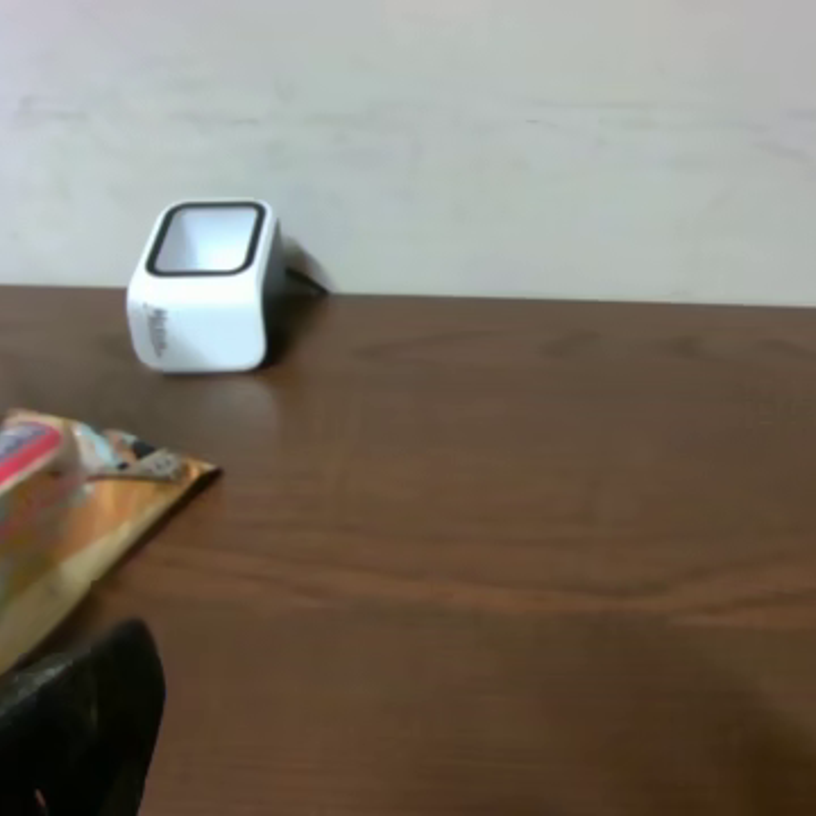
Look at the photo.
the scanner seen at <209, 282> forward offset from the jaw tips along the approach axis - 38.6 cm
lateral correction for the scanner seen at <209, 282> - Left
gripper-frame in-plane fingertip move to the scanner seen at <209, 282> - 20.1 cm left / 5.2 cm down
